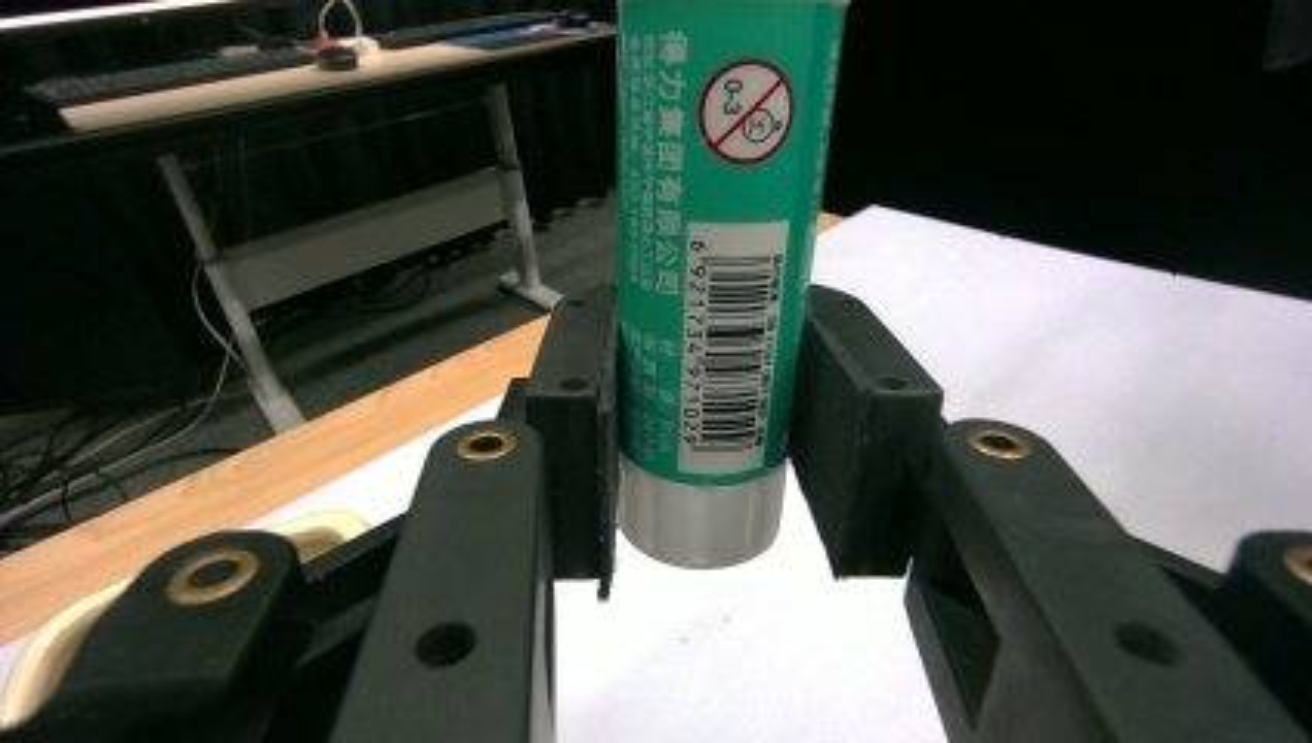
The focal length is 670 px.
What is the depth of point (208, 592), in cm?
5.6
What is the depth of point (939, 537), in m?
0.07
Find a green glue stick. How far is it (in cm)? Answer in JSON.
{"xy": [703, 233], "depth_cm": 8.0}
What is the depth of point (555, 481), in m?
0.08
